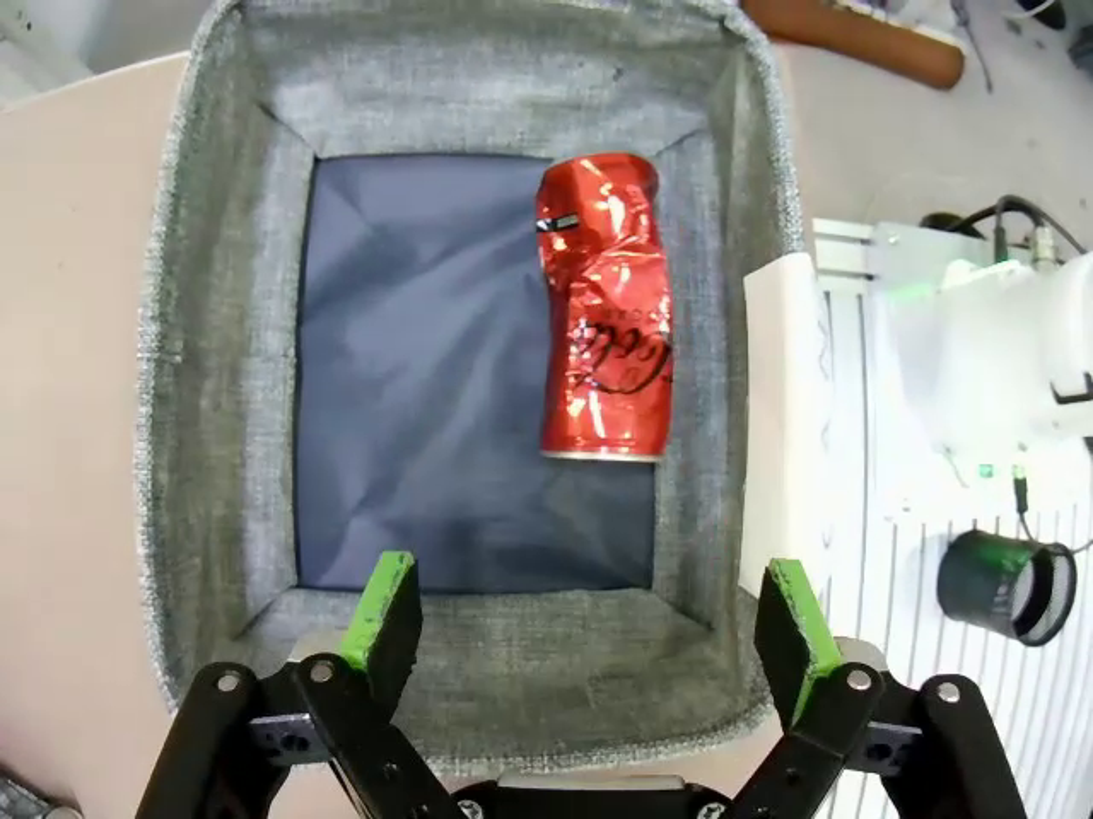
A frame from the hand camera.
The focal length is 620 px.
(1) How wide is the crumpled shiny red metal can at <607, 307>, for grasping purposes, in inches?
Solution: About 1.8 inches.
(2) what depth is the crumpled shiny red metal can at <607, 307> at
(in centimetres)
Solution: Around 22.4 centimetres.
